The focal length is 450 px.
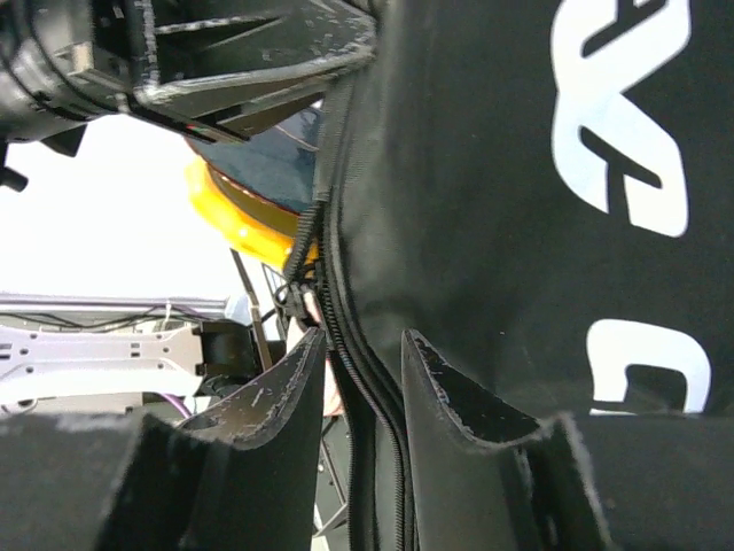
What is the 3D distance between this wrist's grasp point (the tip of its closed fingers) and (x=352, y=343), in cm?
1.3

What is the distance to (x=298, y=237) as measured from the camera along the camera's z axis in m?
0.158

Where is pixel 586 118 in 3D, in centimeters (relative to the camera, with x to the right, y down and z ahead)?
(7.9, -5.9, 16.3)

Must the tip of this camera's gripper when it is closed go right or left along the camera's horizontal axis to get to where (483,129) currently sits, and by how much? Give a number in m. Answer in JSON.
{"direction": "right", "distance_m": 0.039}

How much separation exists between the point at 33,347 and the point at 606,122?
480 mm

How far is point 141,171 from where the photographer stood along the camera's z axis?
25.52 inches

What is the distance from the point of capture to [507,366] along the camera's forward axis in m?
0.167

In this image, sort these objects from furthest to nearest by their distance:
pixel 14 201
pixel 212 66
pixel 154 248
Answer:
pixel 154 248
pixel 14 201
pixel 212 66

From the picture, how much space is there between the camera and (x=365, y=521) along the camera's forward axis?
0.196 meters

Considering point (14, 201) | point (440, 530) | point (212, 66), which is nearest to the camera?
point (440, 530)

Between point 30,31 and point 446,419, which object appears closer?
point 446,419

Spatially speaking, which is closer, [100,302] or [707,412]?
[707,412]

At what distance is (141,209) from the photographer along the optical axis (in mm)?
695

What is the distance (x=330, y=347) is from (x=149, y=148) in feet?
1.922

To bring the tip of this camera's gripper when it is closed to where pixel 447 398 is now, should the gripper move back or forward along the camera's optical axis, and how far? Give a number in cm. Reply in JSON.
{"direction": "back", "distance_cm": 6.3}

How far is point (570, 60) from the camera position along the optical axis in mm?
157

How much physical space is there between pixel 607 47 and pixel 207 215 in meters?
0.298

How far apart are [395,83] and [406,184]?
31mm

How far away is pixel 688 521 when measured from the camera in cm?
3.0

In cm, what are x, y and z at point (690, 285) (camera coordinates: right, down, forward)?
(11.9, 0.2, 16.6)

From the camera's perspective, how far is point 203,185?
1.196 feet

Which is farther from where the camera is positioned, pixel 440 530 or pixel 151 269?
pixel 151 269

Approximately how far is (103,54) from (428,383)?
15.3cm

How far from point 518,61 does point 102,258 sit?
0.772 metres

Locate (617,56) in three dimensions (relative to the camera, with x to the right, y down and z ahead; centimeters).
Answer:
(8.8, -8.0, 15.8)

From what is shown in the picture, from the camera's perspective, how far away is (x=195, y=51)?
165mm

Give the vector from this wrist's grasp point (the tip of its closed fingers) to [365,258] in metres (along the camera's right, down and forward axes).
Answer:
(0.000, -0.027, 0.003)
